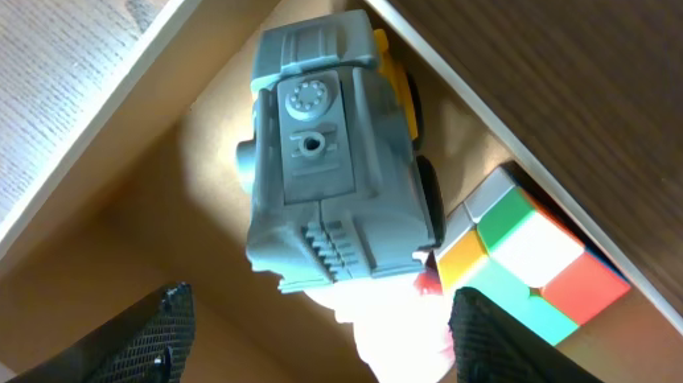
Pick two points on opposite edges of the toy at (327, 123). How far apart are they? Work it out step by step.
Real span: about 8.3 cm
Edge pixels: (311, 20), (352, 279)
Span in pixels = sqrt((352 - 311)^2 + (279 - 20)^2) = 262 px
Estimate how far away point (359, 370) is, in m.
0.25
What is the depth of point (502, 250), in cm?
17.4
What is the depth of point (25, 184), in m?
0.24
